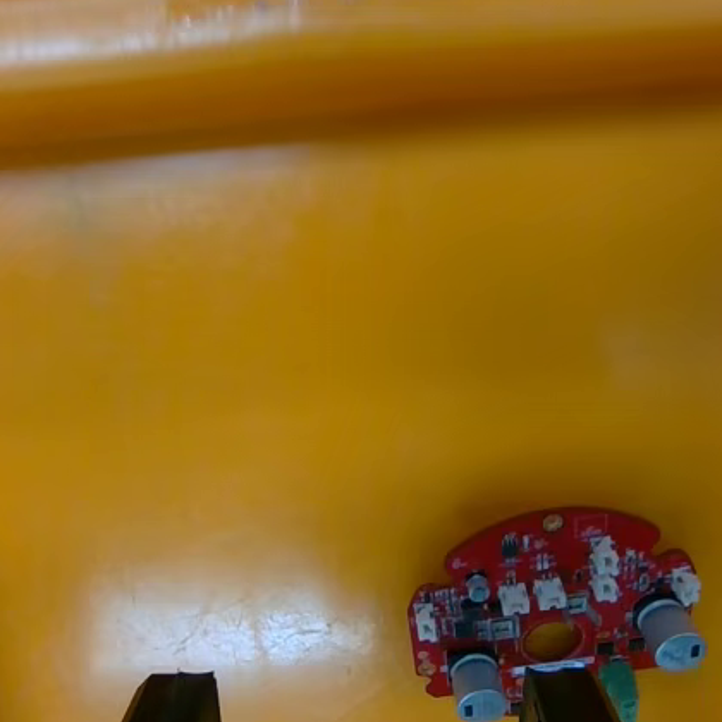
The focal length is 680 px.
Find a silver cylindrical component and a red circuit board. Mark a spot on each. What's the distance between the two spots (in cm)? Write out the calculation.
Silver cylindrical component: at (477, 686), depth ≈ 20.9 cm
Red circuit board: at (530, 571), depth ≈ 20.7 cm
Gap across the image ≈ 4.0 cm
Depth gap = 20.9 - 20.7 = 0.2 cm
Straight-line distance = √(gap across the image² + depth gap²) = √(4.0² + 0.2²) = 4.0 cm
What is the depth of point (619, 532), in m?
0.203
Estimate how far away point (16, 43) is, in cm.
11.2
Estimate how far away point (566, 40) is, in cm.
11.7
